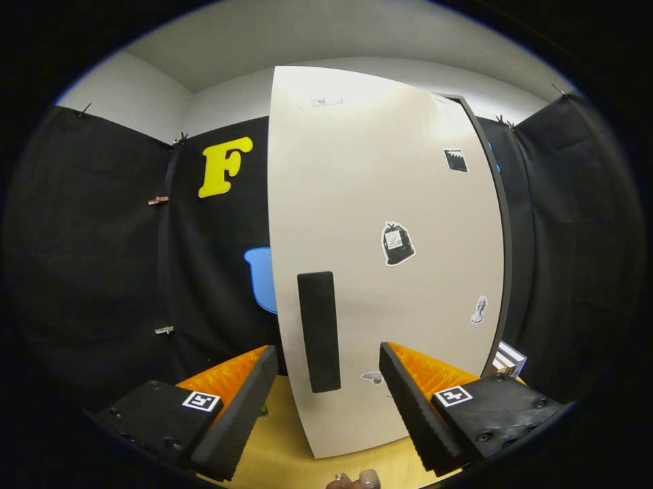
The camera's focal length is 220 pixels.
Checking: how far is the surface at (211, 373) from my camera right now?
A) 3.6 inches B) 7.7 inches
A
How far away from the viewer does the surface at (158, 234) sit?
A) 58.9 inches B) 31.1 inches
B
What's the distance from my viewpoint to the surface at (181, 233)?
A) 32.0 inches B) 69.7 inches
A
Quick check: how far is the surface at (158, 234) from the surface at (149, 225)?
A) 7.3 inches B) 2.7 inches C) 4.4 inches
B
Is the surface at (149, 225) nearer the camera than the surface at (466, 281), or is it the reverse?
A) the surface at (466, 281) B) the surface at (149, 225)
A
